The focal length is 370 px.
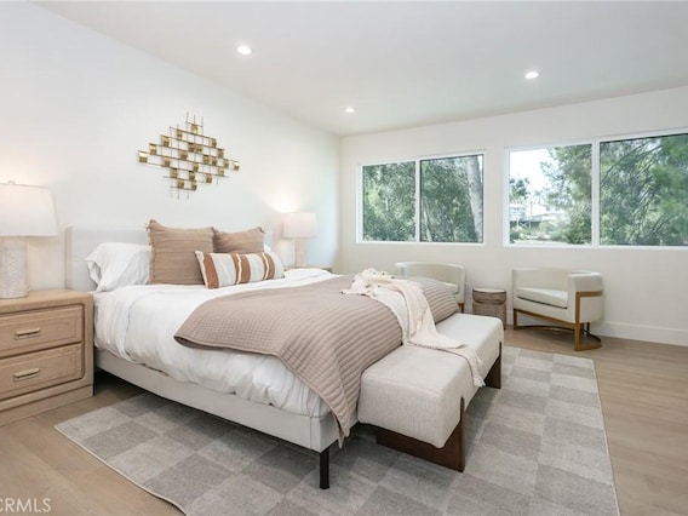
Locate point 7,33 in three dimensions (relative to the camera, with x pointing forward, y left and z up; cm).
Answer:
(235, 217, 145)

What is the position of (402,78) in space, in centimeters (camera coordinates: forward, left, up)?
(351, -56, 170)

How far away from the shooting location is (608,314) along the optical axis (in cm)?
409

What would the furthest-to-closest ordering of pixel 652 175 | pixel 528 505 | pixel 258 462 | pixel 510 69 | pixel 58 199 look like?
pixel 652 175
pixel 510 69
pixel 58 199
pixel 258 462
pixel 528 505

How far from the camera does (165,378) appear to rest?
83.6 inches

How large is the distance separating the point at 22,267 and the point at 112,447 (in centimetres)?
126

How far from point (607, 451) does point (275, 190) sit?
3.86 metres

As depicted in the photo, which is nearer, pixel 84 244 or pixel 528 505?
pixel 528 505

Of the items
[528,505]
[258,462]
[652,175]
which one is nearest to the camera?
[528,505]

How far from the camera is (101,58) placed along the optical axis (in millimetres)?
2809

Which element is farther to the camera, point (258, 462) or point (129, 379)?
point (129, 379)

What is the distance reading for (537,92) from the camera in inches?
151

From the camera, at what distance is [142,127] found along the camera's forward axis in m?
3.10

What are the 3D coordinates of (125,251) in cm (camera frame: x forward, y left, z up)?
(274, 164, 5)

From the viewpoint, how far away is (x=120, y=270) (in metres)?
2.64

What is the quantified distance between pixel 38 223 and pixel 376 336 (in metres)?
2.14

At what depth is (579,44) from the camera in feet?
9.41

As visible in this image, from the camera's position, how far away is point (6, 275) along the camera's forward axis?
217cm

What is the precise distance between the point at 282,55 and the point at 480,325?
8.70 ft

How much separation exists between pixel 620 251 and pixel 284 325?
4039 millimetres

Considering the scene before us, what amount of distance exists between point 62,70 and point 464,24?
288 centimetres

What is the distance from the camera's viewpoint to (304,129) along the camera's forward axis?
16.2 ft

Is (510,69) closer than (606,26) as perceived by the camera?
No
